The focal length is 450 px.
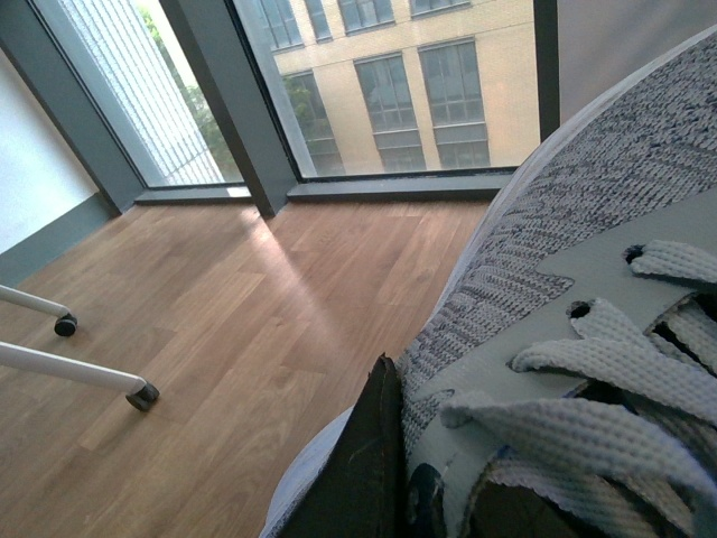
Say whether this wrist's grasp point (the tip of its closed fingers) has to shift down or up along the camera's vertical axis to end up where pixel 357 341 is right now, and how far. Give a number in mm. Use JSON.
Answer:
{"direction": "down", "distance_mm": 107}

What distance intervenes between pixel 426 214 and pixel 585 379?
1.158 meters

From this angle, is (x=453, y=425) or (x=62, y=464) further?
(x=62, y=464)

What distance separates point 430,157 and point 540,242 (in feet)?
3.837

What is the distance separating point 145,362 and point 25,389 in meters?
0.355

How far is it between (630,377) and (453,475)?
1.19 inches

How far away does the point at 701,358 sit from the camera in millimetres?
68

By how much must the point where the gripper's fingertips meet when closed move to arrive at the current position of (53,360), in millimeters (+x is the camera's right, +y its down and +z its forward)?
(-513, 119, 632)

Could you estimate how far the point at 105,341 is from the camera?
1.175m

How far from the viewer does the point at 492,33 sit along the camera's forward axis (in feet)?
3.022

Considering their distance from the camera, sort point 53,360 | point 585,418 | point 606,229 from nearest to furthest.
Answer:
point 585,418, point 606,229, point 53,360

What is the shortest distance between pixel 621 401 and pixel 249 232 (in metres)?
1.477

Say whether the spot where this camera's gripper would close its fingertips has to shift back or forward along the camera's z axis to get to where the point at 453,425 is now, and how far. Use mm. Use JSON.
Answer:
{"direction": "back", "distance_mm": 33}

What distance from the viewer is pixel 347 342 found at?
2.909ft

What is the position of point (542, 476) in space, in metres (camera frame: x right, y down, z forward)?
(0.028, 0.030, 0.066)

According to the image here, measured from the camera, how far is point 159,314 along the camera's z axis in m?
1.212

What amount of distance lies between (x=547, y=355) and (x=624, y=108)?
0.247 ft

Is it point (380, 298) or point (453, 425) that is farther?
point (380, 298)

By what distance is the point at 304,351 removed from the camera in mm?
909

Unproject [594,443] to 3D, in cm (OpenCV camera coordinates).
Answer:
(3.3, 2.4, 6.3)

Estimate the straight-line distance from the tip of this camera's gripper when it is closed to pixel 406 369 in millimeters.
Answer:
13

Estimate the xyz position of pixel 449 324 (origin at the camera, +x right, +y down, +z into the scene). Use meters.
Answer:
(0.019, 0.010, 0.092)

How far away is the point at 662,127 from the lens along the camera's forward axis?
9.5cm

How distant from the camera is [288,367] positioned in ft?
2.911

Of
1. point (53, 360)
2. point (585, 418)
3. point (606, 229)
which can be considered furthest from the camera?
point (53, 360)

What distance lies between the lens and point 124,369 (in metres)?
1.049

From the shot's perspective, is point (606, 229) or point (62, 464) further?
point (62, 464)
